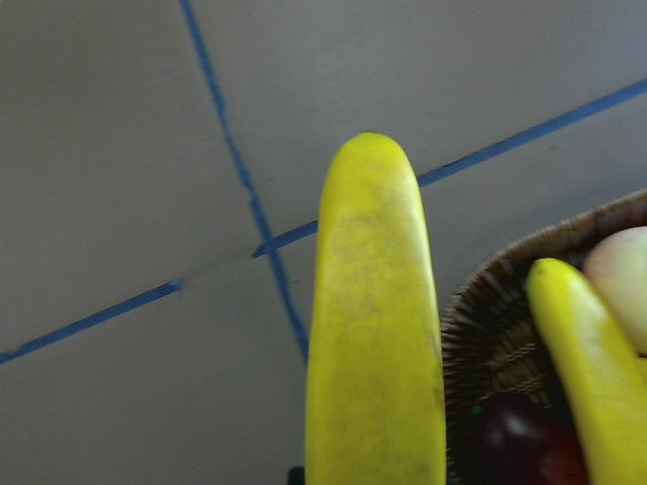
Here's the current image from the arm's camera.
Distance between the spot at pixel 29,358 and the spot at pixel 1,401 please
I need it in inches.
Approximately 2 in
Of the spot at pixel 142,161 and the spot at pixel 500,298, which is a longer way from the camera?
The spot at pixel 142,161
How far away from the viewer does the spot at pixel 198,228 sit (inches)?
Approximately 17 in
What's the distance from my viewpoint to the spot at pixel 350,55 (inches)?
Approximately 17 in
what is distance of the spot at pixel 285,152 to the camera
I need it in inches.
Approximately 16 in
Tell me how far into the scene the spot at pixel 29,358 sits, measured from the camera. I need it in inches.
Approximately 17 in
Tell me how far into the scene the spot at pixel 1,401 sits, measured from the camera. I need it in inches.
Approximately 17 in
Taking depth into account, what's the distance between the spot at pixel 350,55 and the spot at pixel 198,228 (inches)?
Approximately 8 in
